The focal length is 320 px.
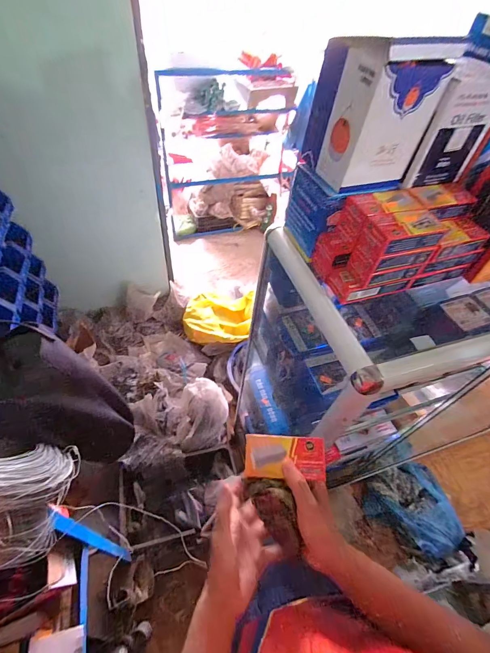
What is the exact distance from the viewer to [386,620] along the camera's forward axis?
37.3 cm

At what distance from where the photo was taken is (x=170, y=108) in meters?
2.256

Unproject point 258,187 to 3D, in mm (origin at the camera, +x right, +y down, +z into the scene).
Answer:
(112, -1188, 2745)

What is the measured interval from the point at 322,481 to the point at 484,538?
1.149 m

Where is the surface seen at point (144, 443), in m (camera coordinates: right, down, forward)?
(-0.408, 0.472, 1.299)

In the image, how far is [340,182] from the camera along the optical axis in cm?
48.9

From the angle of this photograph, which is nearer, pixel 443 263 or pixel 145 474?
pixel 443 263

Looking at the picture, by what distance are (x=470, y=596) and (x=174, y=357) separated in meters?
1.545

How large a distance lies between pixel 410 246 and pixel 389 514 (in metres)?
1.397

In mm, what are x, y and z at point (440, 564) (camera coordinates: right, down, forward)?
(796, 973, 1310)

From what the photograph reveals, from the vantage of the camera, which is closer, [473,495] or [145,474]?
[145,474]

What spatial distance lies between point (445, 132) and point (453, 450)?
1.719m

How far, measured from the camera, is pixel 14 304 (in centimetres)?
113.4

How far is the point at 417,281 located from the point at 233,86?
2091 millimetres

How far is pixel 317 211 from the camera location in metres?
0.532

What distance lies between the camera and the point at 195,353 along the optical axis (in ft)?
5.755

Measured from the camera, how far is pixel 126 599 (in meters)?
1.008

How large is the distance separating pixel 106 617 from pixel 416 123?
1444 mm

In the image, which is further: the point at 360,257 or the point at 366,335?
the point at 366,335

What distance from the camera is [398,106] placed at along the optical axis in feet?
1.378

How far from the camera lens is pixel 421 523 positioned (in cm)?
138.5

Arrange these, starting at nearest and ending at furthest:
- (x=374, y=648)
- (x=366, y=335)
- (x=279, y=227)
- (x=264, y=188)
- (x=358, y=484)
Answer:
(x=374, y=648)
(x=279, y=227)
(x=366, y=335)
(x=358, y=484)
(x=264, y=188)

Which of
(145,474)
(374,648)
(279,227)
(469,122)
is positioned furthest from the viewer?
(145,474)
